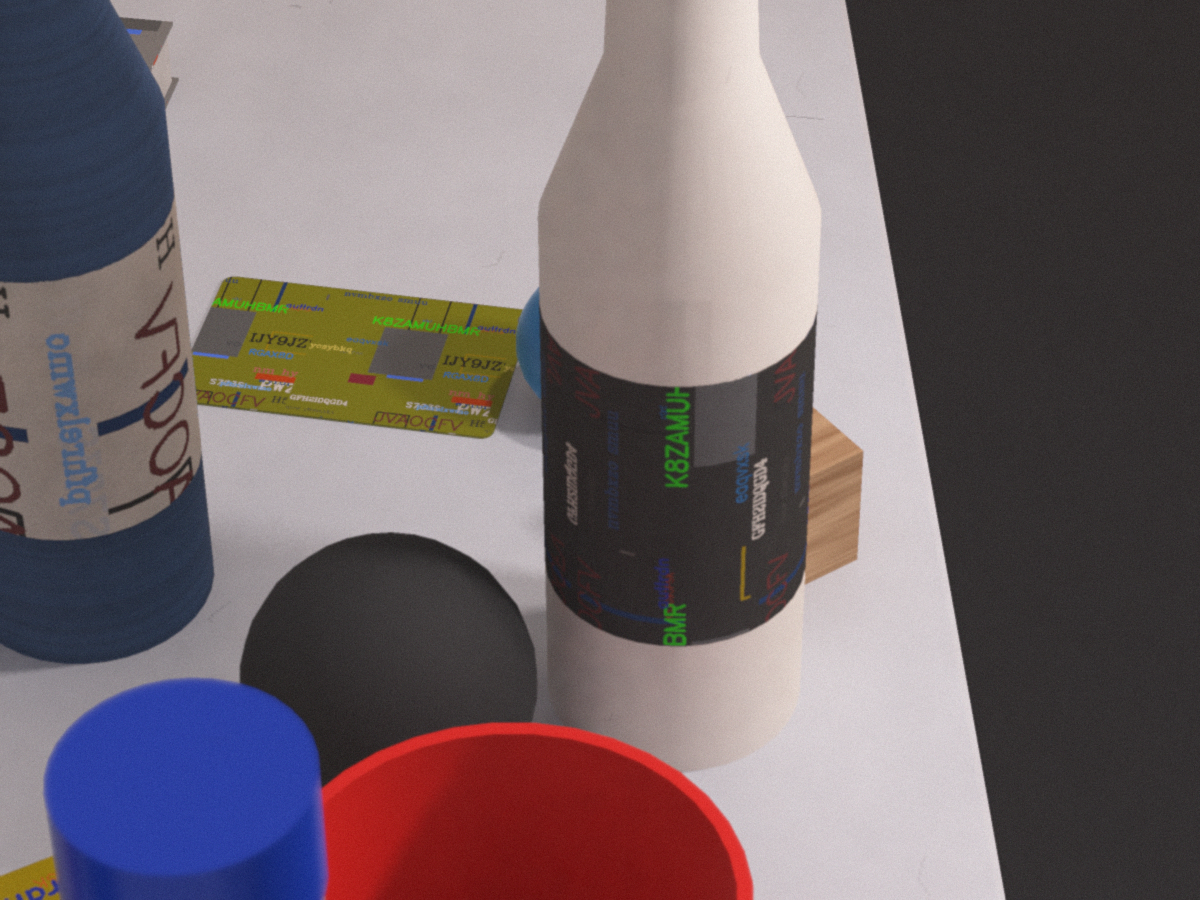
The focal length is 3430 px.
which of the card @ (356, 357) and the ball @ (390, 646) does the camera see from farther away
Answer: the card
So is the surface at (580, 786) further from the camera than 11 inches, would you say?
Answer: yes
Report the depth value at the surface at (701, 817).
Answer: about 25.2 inches
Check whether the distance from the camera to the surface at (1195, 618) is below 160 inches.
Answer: yes
